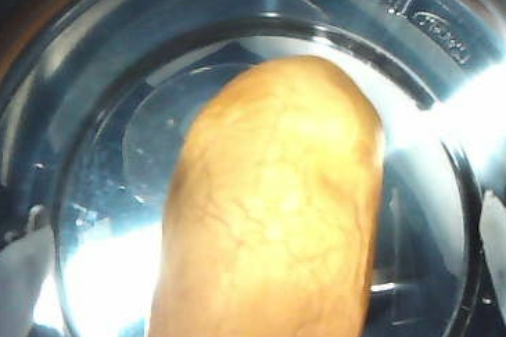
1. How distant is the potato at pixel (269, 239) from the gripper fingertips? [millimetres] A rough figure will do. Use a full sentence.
The straight-line distance between the gripper tips and the potato at pixel (269, 239) is 7mm.
